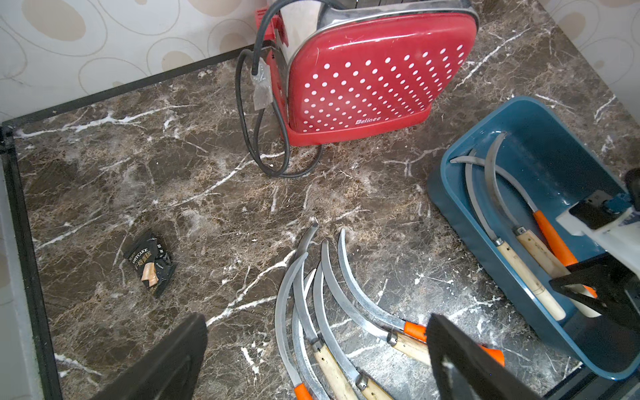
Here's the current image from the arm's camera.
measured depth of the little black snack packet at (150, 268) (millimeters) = 314
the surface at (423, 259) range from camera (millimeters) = 371
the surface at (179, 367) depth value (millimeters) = 76
